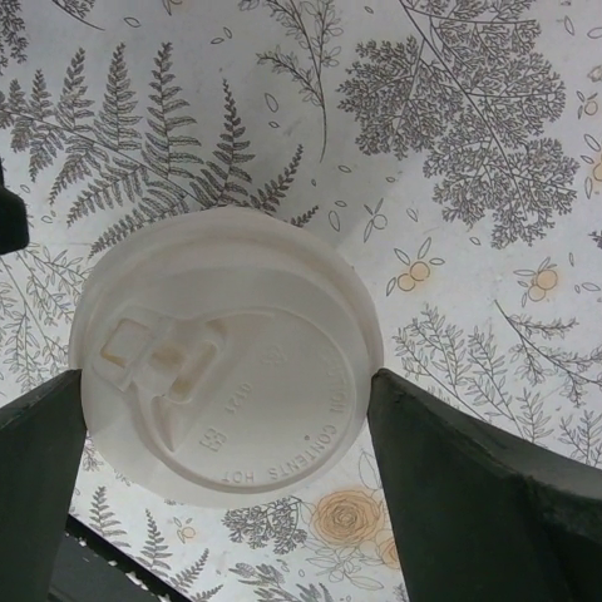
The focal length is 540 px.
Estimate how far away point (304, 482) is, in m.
0.154
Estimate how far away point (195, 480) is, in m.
0.152
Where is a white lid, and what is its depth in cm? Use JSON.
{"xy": [226, 344], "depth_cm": 13.9}
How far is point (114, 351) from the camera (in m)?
0.139
